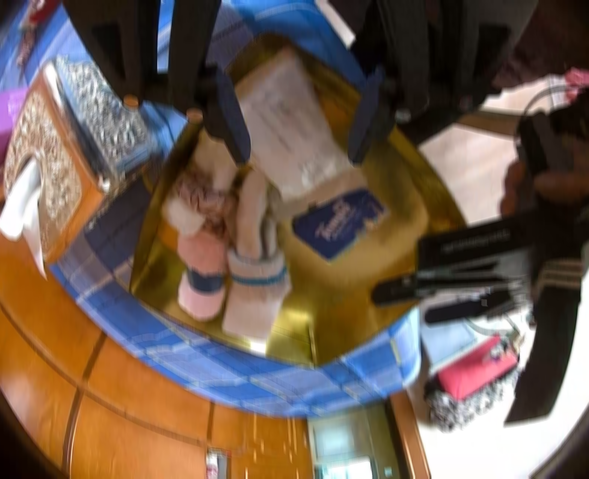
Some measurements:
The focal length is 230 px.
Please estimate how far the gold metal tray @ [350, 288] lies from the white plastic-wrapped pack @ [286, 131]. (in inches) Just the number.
8.3

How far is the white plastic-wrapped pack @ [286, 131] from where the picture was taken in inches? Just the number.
5.3

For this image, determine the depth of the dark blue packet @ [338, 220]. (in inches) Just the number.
7.4

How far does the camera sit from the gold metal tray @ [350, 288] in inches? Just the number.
11.0

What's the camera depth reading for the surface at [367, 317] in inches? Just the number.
11.1

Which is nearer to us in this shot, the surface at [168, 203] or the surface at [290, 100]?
surface at [290, 100]

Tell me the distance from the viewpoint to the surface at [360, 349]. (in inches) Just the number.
14.5

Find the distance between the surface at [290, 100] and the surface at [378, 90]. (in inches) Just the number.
3.0

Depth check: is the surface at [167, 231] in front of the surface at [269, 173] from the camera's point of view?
no

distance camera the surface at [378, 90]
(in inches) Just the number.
2.4

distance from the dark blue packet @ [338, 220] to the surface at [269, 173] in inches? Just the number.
2.8

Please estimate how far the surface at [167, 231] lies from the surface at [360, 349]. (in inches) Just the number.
14.3

